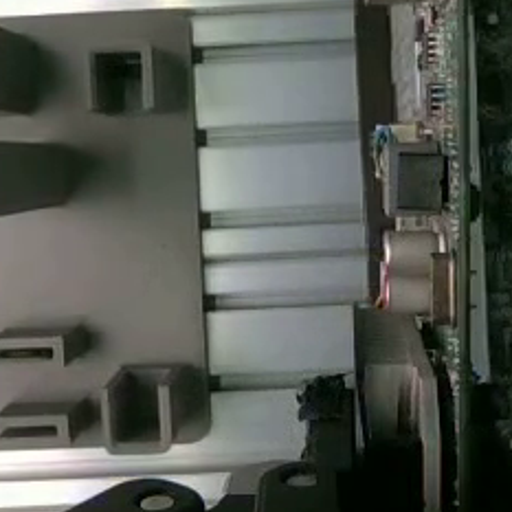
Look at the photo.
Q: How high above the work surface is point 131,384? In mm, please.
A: It's 17 millimeters up.
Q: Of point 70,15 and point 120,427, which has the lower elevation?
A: It's point 70,15.
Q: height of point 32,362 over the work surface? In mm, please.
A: It's 27 millimeters up.
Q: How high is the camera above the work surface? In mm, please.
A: The camera is at 412 millimeters.
